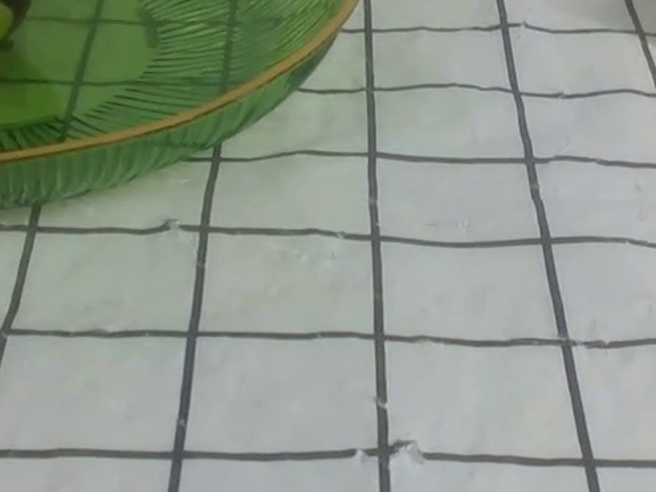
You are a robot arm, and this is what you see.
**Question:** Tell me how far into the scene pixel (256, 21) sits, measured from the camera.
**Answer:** 17 inches from the camera.

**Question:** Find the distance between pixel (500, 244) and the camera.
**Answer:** Maybe 13 inches.

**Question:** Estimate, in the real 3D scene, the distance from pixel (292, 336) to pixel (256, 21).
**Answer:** approx 6 inches

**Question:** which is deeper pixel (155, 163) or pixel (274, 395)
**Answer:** Pixel (155, 163) is more distant.

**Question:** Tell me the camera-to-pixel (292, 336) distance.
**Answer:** The depth is 12 inches.

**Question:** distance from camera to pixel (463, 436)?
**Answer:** It's roughly 11 inches from the lens.

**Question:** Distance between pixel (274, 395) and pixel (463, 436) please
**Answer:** approx 2 inches

